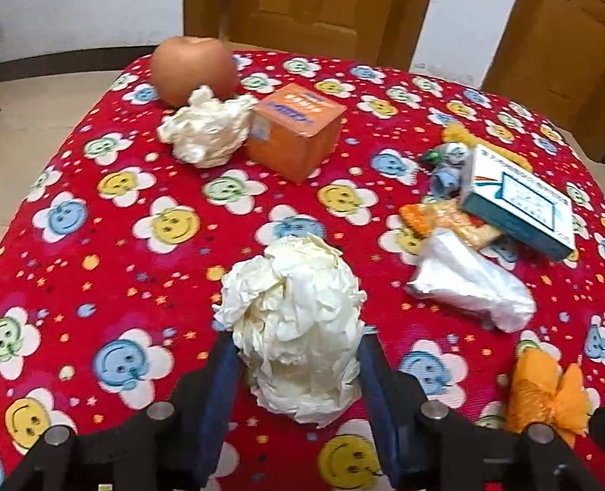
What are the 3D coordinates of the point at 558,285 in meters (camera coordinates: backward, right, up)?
(-0.211, 0.183, -0.028)

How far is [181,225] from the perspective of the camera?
0.20 meters

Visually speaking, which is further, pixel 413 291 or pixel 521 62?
pixel 521 62

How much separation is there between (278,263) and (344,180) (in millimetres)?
150

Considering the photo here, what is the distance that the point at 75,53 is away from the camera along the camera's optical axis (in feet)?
4.28

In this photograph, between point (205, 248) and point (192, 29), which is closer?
point (205, 248)

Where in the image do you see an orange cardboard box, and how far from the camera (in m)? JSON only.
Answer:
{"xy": [295, 132], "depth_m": 0.203}

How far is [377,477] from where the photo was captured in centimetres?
13.0

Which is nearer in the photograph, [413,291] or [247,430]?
[247,430]

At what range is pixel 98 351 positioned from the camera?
14.7 centimetres

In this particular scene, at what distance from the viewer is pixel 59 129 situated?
1.12 m

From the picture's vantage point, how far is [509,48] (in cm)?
121.3

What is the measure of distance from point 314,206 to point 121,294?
0.410 ft

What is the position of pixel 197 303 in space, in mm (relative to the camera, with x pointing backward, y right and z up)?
(-173, -52, -29)

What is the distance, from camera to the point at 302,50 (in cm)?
160.2

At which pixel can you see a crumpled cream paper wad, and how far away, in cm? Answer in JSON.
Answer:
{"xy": [207, 132], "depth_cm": 20.0}

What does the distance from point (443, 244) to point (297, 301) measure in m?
0.11

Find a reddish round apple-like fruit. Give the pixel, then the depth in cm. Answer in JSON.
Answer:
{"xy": [192, 67], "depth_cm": 24.8}

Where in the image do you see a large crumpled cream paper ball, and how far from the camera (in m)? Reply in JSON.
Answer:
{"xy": [292, 323], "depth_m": 0.102}

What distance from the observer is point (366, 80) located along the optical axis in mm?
351

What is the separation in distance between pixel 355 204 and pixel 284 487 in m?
0.17
